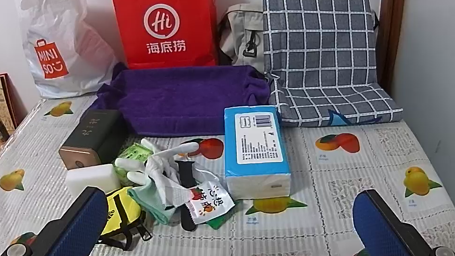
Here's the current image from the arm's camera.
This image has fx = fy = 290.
Query: Trimming the picture from its right side, which would disappear sooner: the white sponge block at (101, 176) or the blue tissue pack?
Result: The blue tissue pack
Query: Trading the positions of the blue tissue pack and the white sponge block at (101, 176), which of them, the white sponge block at (101, 176) or the blue tissue pack, moves to the left?
Result: The blue tissue pack
Query: Does the grey checked cushion at (320, 57) need a bigger clear spot on the shelf than the blue tissue pack before the robot sets it down?
Result: Yes
